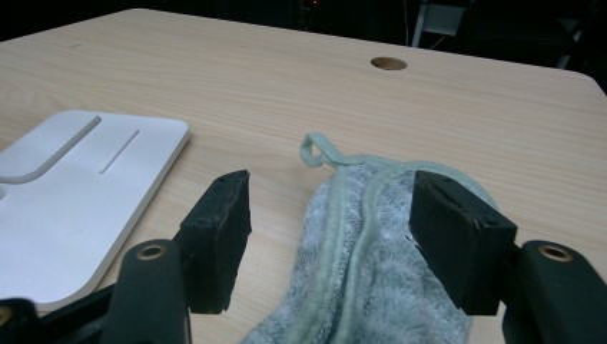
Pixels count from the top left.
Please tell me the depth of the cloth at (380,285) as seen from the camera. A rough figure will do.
129 mm.
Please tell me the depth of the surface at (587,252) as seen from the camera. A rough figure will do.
190 mm.
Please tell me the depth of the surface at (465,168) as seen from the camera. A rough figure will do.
251 mm.
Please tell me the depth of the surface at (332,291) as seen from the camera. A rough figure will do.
119 mm.
